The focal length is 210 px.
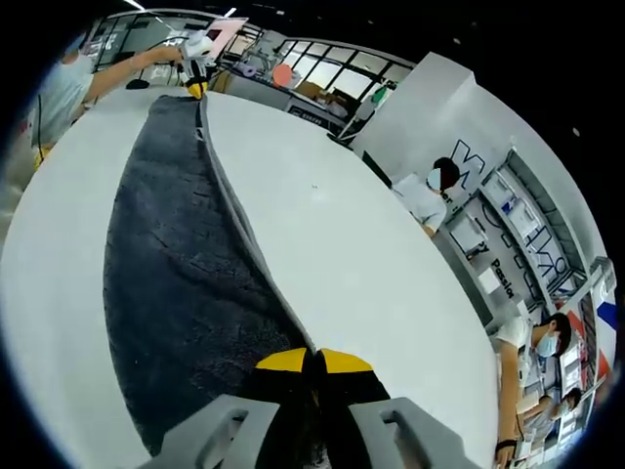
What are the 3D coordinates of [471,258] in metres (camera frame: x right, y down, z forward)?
(1.427, 0.071, 1.469)

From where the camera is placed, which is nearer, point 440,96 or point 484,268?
point 484,268

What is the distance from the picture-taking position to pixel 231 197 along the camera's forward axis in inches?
10.05

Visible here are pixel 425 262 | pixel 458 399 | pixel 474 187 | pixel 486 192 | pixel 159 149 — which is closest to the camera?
pixel 159 149

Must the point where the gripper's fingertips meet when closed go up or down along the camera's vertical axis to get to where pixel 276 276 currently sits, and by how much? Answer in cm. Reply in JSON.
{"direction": "up", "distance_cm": 2.6}

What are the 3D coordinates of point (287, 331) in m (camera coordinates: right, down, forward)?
(-0.025, 0.076, 0.182)

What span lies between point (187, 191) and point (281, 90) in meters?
2.214

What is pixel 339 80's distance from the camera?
3.198 metres

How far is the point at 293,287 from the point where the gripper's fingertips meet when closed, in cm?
11.3

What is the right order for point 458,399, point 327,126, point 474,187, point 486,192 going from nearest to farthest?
point 458,399 < point 486,192 < point 474,187 < point 327,126

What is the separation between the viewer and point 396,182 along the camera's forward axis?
1.452 m

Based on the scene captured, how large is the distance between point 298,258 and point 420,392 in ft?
0.907

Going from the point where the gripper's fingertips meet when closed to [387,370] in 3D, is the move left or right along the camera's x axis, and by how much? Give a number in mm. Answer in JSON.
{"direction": "right", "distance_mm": 85}

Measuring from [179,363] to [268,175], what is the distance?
0.342m

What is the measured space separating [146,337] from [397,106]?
128.16 inches

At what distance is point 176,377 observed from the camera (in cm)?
10.4

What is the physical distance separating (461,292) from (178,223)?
85.1 centimetres

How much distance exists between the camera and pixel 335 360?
9.2cm

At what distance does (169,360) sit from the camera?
10.9 cm

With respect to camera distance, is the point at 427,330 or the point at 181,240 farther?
the point at 427,330

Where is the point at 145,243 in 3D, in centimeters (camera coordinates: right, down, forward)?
(-16.0, -0.7, 14.7)

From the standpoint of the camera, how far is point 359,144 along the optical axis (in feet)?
8.635

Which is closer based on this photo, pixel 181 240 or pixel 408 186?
pixel 181 240

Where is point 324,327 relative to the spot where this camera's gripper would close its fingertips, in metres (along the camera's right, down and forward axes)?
(0.001, 0.032, 0.094)

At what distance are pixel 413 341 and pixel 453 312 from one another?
291 millimetres

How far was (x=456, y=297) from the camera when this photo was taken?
1.822ft

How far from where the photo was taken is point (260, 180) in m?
0.341
